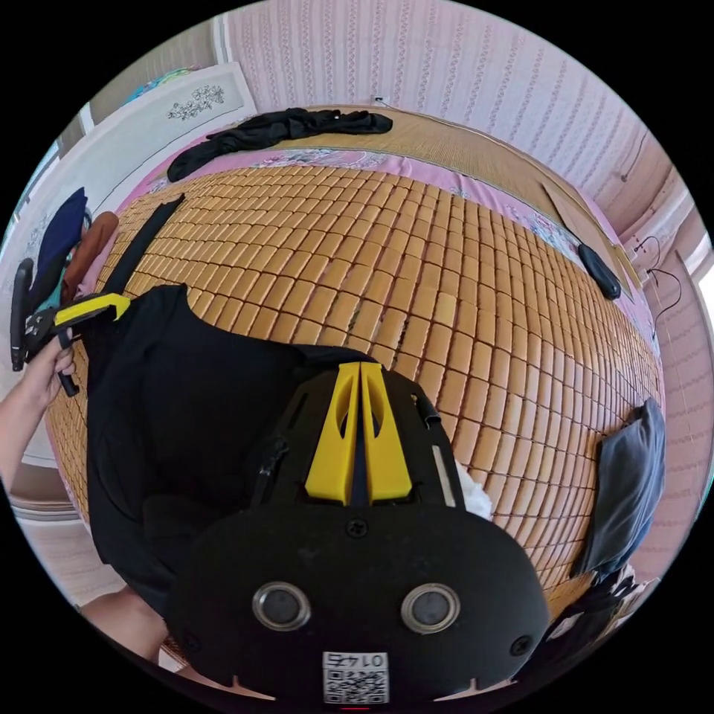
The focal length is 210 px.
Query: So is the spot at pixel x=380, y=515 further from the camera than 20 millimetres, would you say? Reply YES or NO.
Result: YES
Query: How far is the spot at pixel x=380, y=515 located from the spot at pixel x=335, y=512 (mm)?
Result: about 12 millimetres
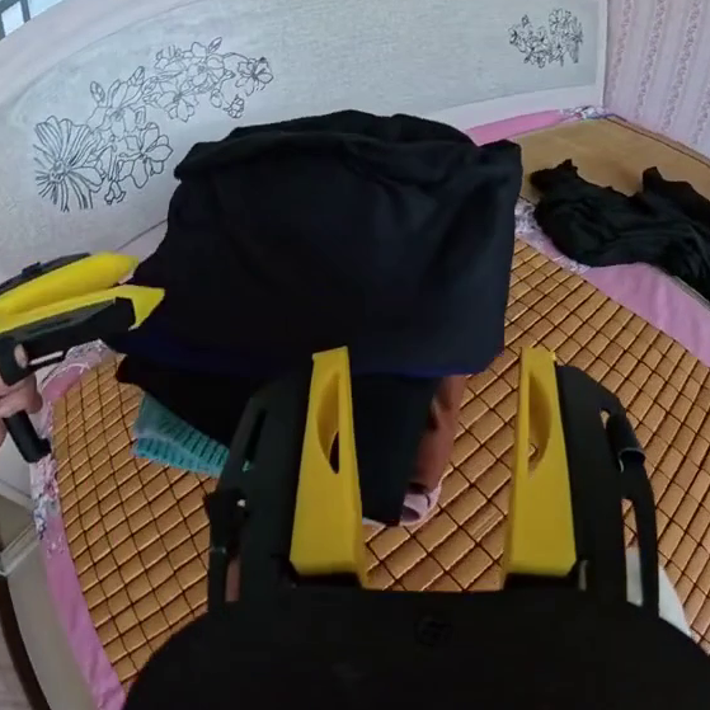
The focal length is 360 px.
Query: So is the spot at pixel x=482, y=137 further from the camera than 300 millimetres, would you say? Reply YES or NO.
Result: YES
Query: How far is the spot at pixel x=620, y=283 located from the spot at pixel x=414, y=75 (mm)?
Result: about 555 millimetres
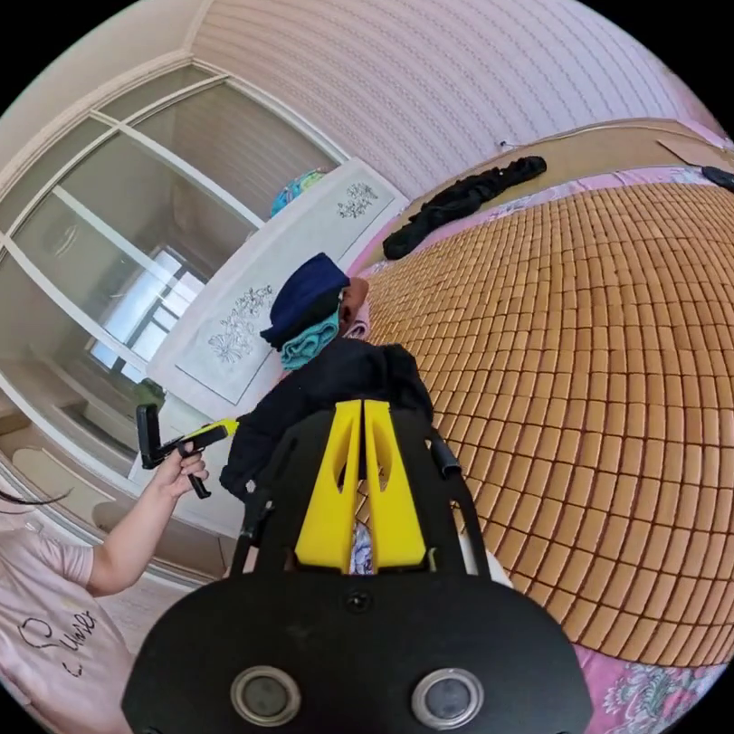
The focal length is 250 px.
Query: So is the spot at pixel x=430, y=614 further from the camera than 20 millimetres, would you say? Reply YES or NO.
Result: YES
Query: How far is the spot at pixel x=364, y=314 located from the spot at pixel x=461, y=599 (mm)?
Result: about 633 millimetres
